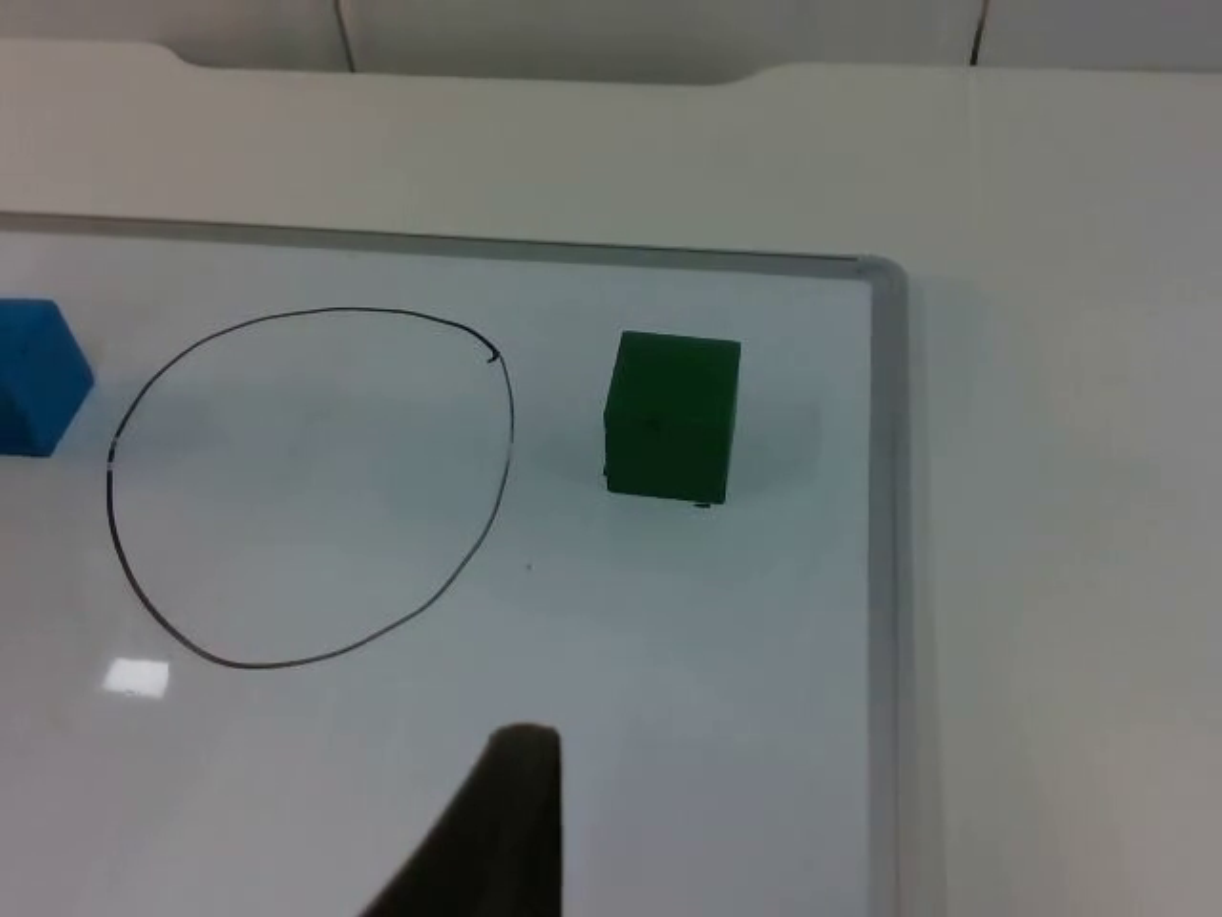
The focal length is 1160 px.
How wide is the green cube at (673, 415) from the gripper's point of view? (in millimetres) Maybe 50 mm.
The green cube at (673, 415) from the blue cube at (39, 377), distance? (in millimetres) ~277 mm
